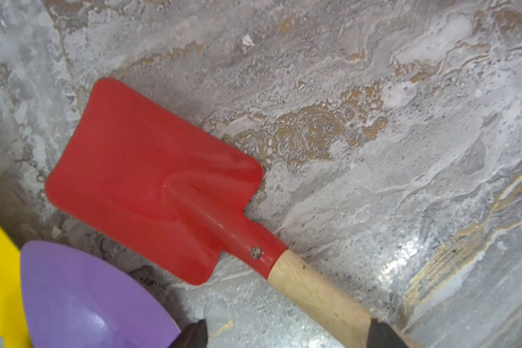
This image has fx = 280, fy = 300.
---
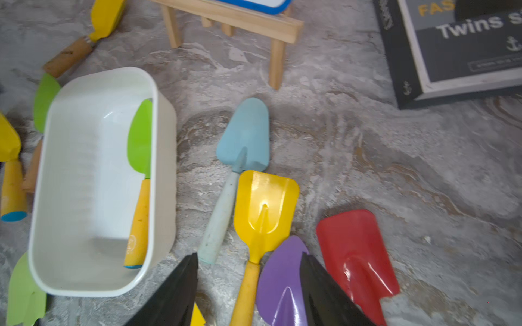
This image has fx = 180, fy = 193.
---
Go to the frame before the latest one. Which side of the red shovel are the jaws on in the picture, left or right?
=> right
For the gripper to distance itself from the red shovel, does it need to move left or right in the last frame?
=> left
